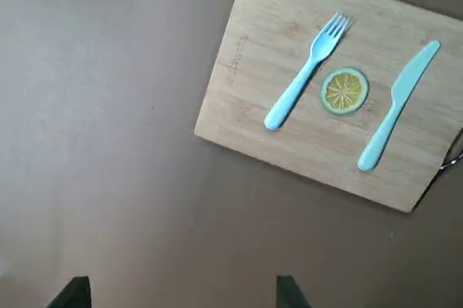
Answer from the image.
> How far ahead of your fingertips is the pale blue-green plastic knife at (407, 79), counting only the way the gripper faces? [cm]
25.9 centimetres
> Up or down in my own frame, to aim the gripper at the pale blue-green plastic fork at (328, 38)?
Up
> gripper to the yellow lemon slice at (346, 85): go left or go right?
Right
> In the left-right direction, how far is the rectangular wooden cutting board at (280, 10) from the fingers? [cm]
Right 10.6 centimetres
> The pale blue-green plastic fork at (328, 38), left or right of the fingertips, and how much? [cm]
Right 16.5 centimetres
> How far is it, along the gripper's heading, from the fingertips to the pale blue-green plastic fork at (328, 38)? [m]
0.265 metres
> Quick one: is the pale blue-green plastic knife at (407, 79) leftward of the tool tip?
No
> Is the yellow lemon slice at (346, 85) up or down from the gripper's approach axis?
Up
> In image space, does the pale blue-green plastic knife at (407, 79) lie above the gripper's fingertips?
Yes
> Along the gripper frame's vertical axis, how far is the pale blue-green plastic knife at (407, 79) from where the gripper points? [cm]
Up 13.8 centimetres
